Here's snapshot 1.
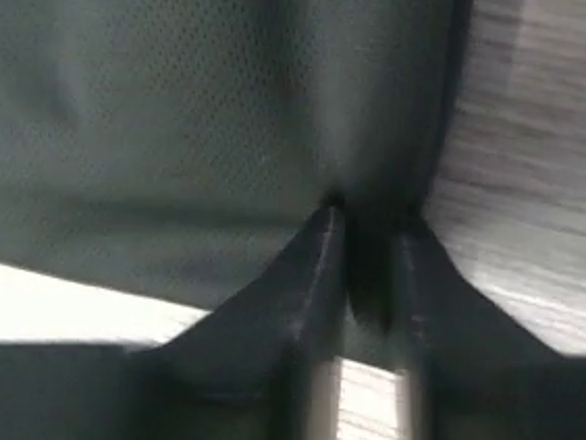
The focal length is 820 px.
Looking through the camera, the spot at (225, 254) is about 17.0 centimeters away.
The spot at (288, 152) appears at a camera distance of 14.6 centimeters.
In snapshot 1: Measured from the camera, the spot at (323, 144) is 14.2 centimeters away.
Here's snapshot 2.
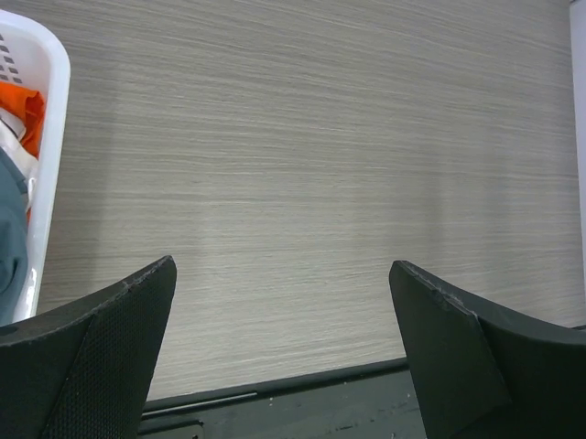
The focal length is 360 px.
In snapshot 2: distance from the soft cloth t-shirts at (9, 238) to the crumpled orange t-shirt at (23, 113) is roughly 12.9 centimeters
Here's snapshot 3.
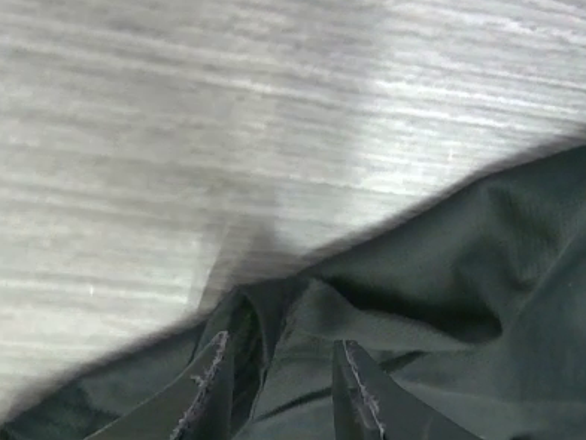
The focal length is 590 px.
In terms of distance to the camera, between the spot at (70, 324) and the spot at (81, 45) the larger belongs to the spot at (70, 324).
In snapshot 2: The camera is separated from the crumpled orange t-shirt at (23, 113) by 32.4 centimeters.
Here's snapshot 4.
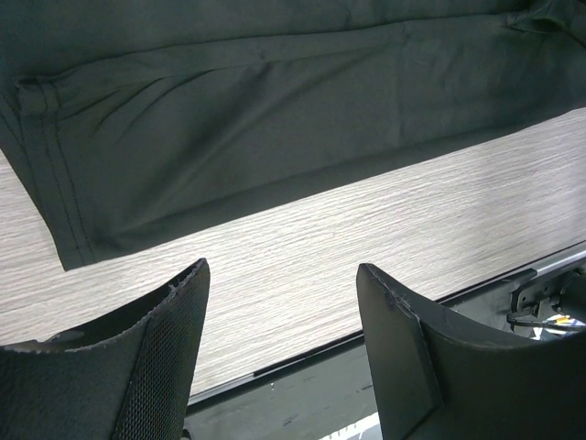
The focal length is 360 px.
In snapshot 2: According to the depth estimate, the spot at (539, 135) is 68.7 centimeters from the camera.
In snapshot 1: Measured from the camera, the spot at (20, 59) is 16.5 centimeters away.
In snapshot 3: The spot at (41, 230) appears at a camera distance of 16.8 centimeters.
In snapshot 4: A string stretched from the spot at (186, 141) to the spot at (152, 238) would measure 7.4 centimeters.
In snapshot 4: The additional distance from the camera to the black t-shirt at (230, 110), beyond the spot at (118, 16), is 4.1 centimeters.
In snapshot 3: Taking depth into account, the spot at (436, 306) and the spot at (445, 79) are 7.1 centimeters apart.
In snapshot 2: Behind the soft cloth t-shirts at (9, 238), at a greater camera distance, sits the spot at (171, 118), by 15.7 centimeters.
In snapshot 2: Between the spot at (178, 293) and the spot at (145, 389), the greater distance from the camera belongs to the spot at (178, 293).
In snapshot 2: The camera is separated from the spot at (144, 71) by 41.5 centimeters.
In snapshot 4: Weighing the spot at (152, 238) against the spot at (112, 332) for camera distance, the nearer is the spot at (112, 332).
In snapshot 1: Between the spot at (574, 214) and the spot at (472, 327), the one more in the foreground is the spot at (472, 327).
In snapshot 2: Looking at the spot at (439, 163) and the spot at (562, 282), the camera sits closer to the spot at (439, 163).
